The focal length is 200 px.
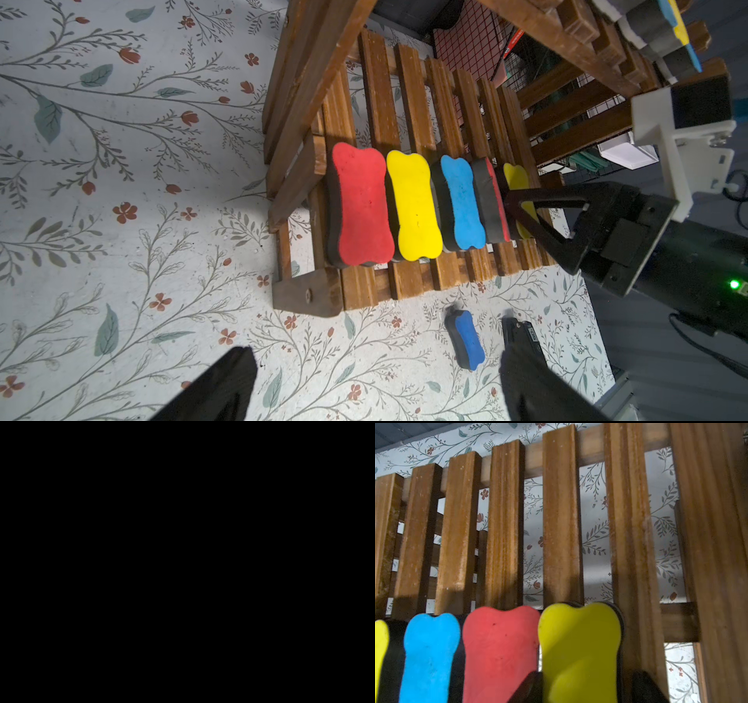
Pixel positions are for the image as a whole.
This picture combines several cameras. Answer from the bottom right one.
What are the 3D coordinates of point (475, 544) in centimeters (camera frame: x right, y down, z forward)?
(-6.1, -1.2, 15.7)

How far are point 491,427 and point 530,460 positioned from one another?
31.6cm

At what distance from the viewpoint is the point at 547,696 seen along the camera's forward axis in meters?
0.09

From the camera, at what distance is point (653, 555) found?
101mm

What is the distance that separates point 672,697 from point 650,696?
185 mm

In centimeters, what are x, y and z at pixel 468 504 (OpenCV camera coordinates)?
(-6.5, -3.9, 15.7)

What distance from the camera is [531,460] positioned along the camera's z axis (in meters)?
0.15

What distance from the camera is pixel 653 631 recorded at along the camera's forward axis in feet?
0.31

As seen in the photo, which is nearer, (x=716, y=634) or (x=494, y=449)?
(x=716, y=634)

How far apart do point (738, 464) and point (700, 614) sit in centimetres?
7.7

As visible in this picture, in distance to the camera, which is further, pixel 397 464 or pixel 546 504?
pixel 397 464

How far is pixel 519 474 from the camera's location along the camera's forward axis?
14.7cm

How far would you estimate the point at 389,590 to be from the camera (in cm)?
18.1

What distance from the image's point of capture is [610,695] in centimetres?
8.0

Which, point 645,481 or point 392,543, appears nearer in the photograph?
point 645,481

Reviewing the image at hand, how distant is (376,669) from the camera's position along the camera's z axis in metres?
0.13

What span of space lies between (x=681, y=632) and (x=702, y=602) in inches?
0.73

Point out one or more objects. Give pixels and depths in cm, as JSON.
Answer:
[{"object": "yellow eraser", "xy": [580, 636], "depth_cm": 9.0}, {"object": "shelf", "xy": [561, 517], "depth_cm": 12.6}]
